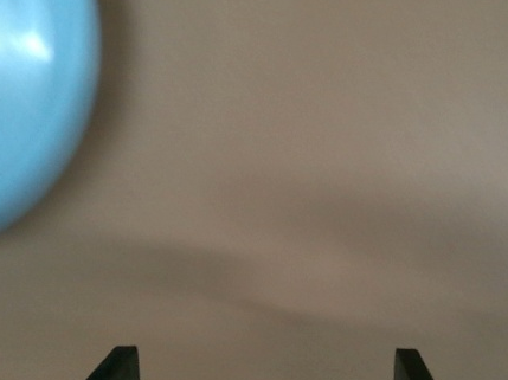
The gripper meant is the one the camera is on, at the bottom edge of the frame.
(1) Figure out the distance from the fingertips to the blue plate at [5, 23].
A: 19.0 centimeters
B: 10.4 centimeters
Solution: A: 19.0 centimeters
